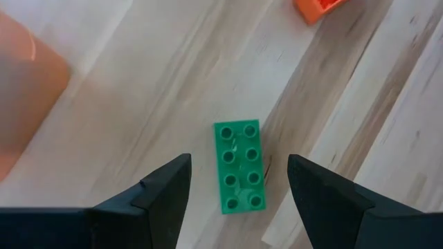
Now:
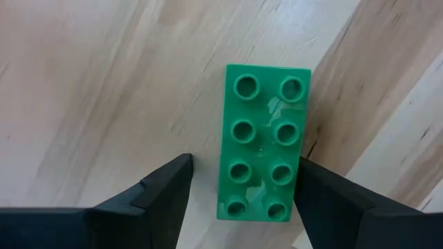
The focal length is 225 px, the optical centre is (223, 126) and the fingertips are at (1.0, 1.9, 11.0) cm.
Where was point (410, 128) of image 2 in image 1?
[324, 156]
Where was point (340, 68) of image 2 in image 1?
[279, 121]
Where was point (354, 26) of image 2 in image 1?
[284, 98]
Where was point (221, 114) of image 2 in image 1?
[215, 149]
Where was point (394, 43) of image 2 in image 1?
[306, 107]
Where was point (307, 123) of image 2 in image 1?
[263, 151]
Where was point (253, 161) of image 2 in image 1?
[237, 173]
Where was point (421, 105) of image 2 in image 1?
[328, 142]
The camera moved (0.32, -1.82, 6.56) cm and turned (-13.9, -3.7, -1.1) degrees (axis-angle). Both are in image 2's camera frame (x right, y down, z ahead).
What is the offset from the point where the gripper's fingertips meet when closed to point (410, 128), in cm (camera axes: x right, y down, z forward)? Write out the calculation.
In image 1: (324, 156)
Lens distortion: small
With the camera's turn undone = (324, 156) rotated by (13.9, 3.7, 1.1) degrees = (342, 103)
Shift in x = 342 - 410 = -68 px
Pixels from centre = 342 - 223 = 119 px
Depth = (focal length × move right - pixels from centre × move ahead) / shift = (225 × 0.32 - 119 × 6.56) / (-68) = (72 - 780.64) / (-68) = -708.64 / (-68) = 10.4 cm
Right of the camera ≈ 8.8 cm
Down from the camera ≈ 0.1 cm
From the fingertips = (right, down, depth) - fingertips = (8.8, 0.1, 10.4) - (1.0, 1.9, 11.0) = (7.8, -1.8, -0.6) cm
Between the fingers? no
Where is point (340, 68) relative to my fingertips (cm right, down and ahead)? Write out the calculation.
In image 1: (279, 121)
Lens distortion: small
With the camera's turn undone = (279, 121) rotated by (13.9, 3.7, 1.1) degrees = (298, 66)
Shift in x = 298 - 340 = -42 px
Pixels from centre = 298 - 223 = 75 px
Depth = (focal length × move right - pixels from centre × move ahead) / shift = (225 × 0.32 - 75 × 6.56) / (-42) = (72 - 492) / (-42) = -420 / (-42) = 10.0 cm
Right of the camera = (x - centre x) × depth / focal length = (340 - 223) × 10.0 / 225 = 5.2 cm
Down from the camera = (y - centre y) × depth / focal length = (68 - 126) × 10.0 / 225 = -2.6 cm
From the fingertips = (right, down, depth) - fingertips = (5.2, -2.6, 10.0) - (1.0, 1.9, 11.0) = (4.2, -4.5, -1.0) cm
Between the fingers? no
